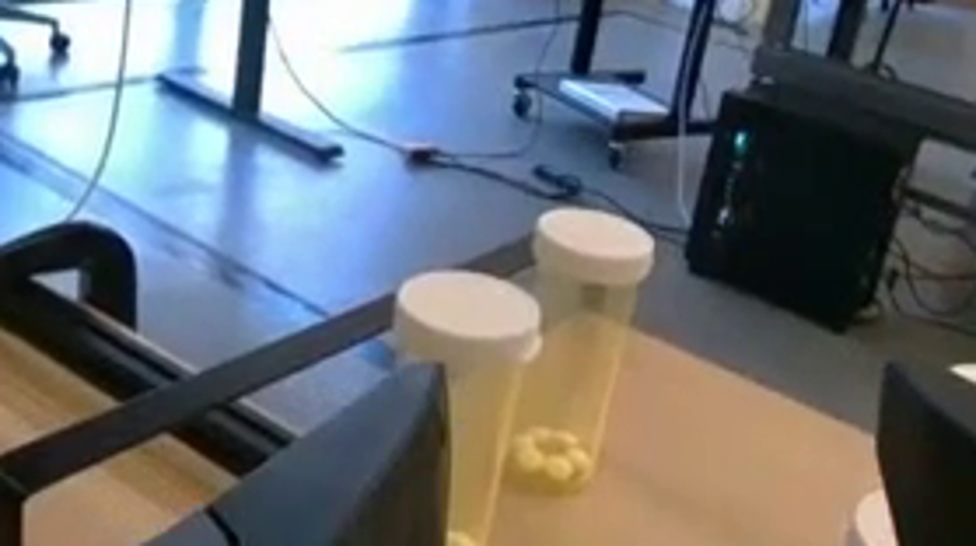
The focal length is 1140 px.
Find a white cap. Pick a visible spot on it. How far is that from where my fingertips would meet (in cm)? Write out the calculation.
Where the fingertips would meet: pixel (686, 402), depth ≈ 10.9 cm
White cap: pixel (596, 246), depth ≈ 24.8 cm
Ahead = object depth − fingertip depth = 24.8 − 10.9 = 13.9 cm
Right of the fingertips ≈ -0.6 cm
Down from the fingertips ≈ -1.0 cm
Straight-line distance = √(ahead² + right² + down²) = √(13.9² + (-0.6)² + (-1.0)²) = 13.9 cm
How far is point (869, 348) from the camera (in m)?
2.666
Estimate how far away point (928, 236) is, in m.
3.277
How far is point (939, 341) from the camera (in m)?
2.773
